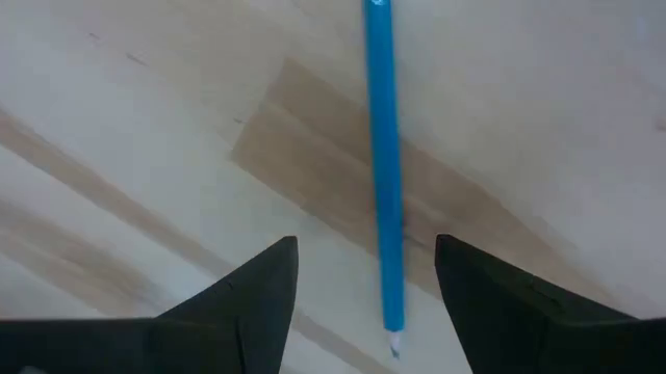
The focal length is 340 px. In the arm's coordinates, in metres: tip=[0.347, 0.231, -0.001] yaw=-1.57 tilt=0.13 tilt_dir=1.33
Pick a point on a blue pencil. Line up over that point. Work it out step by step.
Blue pencil: pixel (384, 156)
Where the gripper would land: (367, 238)
Error right in the picture ≈ 0.004 m
Error up in the picture ≈ 0.029 m
Picture right, in the arm's axes = (cos(yaw), sin(yaw)) = (cos(-1.57), sin(-1.57)) = (0.001, -1.000)
Picture up, in the arm's axes = (-sin(yaw), cos(yaw)) = (1.000, 0.001)
Move = error right * picture right + error up * picture up = 0.004 * (0.001, -1.000) + 0.029 * (1.000, 0.001) = (0.029, -0.004) m
New position = tip + move = (0.347, 0.231) + (0.029, -0.004) = (0.376, 0.227) m
Distance to move = sqrt(0.029^2 + (-0.004)^2) = 0.029 m
Already lined up (within 0.02 m)? 0.029 >= 0.02, so no
